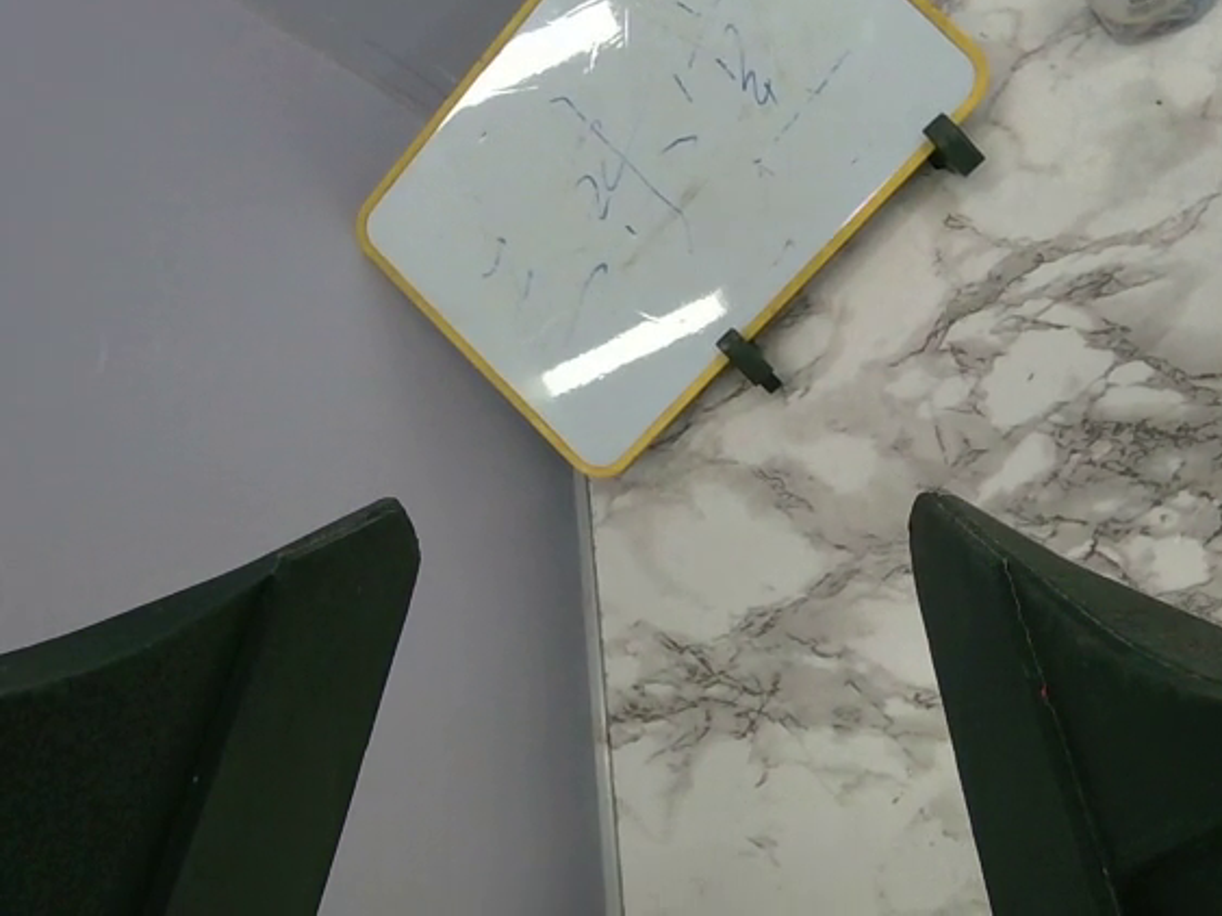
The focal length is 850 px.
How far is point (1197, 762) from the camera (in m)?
0.066
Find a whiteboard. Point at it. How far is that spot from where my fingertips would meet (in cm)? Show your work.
Where the fingertips would meet: at (661, 512), depth ≈ 14.9 cm
Whiteboard: at (710, 92), depth ≈ 44.0 cm
Ahead = object depth - fingertip depth = 44.0 - 14.9 = 29.1 cm
Right of the fingertips ≈ 1.2 cm
Down from the fingertips ≈ -18.1 cm
Straight-line distance = √(ahead² + right² + down²) = √(29.1² + 1.2² + (-18.1)²) = 34.3 cm
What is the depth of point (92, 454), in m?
0.334
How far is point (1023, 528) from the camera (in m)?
0.370
